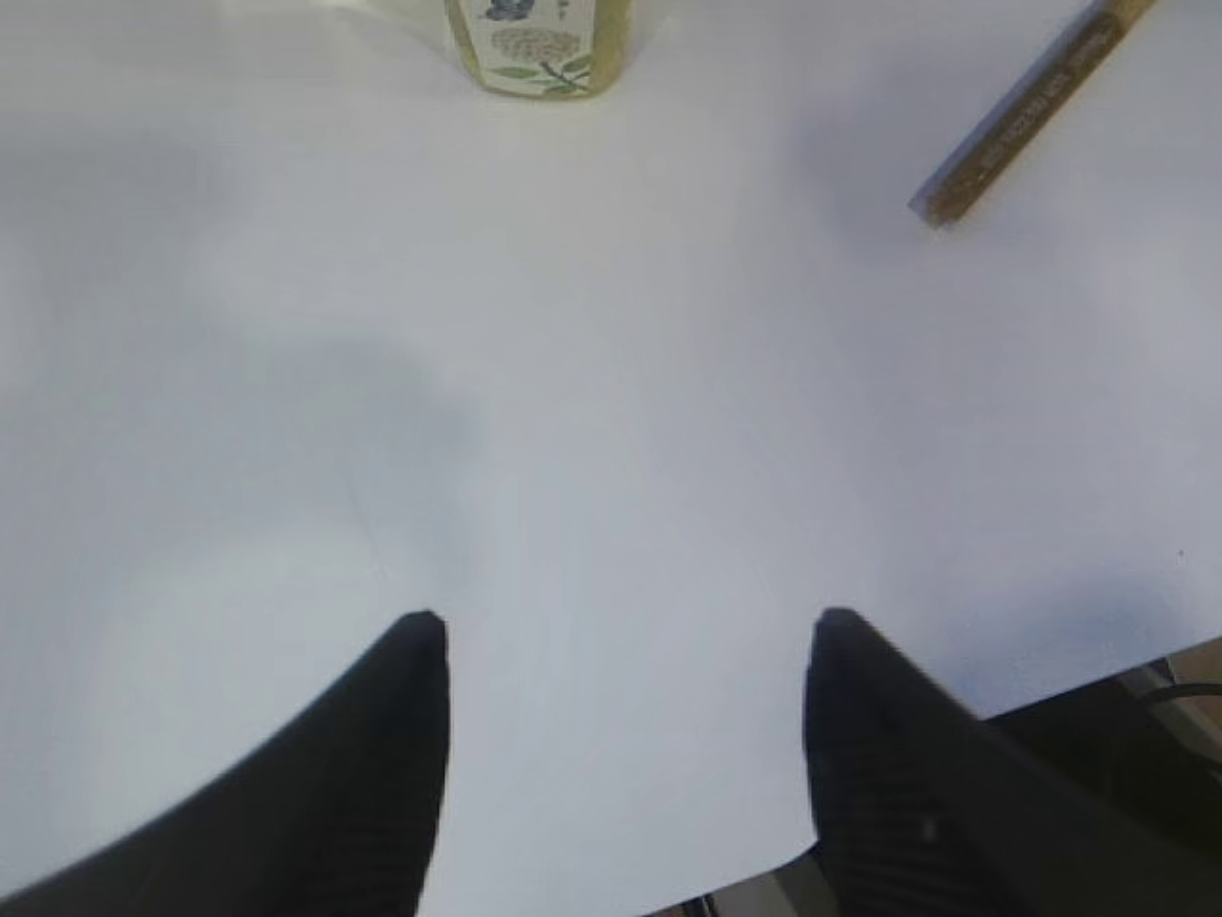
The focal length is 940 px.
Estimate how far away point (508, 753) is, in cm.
33.5
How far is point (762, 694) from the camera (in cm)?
33.8
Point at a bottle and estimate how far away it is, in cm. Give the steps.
Pixel: (541, 48)
Edges: (461, 50), (625, 50)
Span in pixels = 625 - 461 = 164 px
True span ≈ 5.5 cm
Depth = focal length · true span / span in pixels = 940 · 5.5 / 164 = 31.5 cm
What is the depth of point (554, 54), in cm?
29.9
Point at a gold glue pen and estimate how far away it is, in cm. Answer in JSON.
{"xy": [995, 144], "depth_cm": 33.7}
